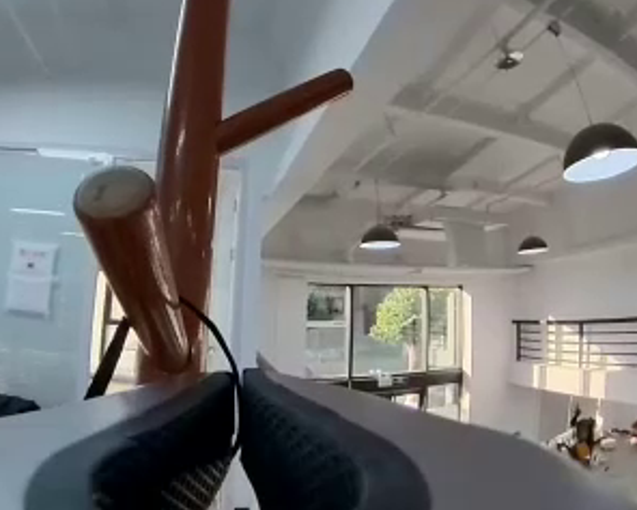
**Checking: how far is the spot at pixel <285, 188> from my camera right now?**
2.06 m

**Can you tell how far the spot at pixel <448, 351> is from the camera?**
6.53 m

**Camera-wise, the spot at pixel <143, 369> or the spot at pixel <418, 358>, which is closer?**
The spot at pixel <143, 369>

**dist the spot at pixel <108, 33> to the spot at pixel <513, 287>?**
7.84 m

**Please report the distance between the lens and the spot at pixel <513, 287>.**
6.63 m

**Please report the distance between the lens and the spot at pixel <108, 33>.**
1.98 m

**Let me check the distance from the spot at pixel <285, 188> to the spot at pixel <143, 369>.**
2.00 m

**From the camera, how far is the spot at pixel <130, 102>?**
2.04 m

